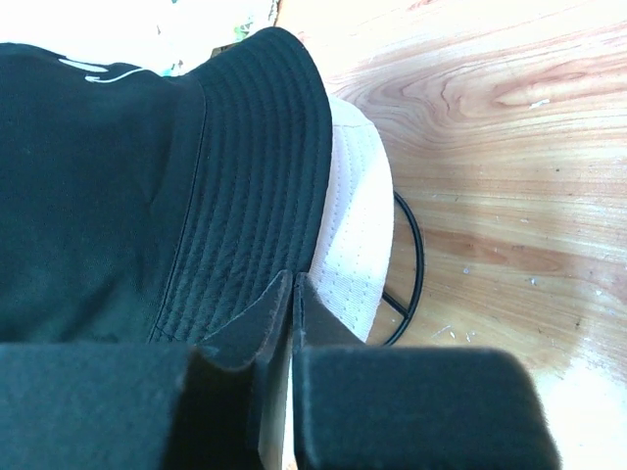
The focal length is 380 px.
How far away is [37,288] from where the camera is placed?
13.6 cm

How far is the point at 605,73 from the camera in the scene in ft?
0.608

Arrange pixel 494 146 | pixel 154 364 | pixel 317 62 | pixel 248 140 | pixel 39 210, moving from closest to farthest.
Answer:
pixel 154 364 < pixel 39 210 < pixel 248 140 < pixel 494 146 < pixel 317 62

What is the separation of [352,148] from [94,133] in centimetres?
10.8

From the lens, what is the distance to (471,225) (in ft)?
0.767

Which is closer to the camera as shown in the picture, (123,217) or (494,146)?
(123,217)

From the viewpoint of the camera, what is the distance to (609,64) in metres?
0.185

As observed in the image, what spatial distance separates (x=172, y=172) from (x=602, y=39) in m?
0.218

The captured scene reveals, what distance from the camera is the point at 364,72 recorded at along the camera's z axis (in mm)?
339

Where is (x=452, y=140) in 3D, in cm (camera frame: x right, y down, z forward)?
(9.5, -6.2, 25.4)

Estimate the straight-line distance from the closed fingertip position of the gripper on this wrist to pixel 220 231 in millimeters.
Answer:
37

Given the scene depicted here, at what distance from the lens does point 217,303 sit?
0.150 m

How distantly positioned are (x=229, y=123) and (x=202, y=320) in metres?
0.086

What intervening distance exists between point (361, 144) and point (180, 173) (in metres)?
0.082

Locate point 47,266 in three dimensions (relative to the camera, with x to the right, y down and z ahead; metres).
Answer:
(-0.096, 0.012, 0.137)

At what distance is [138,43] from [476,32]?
612 millimetres

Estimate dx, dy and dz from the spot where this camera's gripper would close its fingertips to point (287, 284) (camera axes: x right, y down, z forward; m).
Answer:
(-0.001, -0.002, -0.020)

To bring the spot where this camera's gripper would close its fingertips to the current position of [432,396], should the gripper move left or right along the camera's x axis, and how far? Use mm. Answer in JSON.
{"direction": "right", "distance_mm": 16}

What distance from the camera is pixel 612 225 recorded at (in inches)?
6.88

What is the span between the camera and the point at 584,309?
18.0 centimetres

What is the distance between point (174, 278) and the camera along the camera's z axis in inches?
5.98

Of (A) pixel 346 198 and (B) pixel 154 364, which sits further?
(A) pixel 346 198

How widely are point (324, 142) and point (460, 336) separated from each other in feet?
0.487

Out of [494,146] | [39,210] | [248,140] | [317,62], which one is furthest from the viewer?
[317,62]

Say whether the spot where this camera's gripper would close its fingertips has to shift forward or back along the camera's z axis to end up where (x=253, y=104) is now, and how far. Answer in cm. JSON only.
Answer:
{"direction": "forward", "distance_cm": 2.6}

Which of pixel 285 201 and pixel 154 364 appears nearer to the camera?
pixel 154 364

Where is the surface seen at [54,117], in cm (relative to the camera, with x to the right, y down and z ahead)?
(-10.0, -4.5, 14.7)
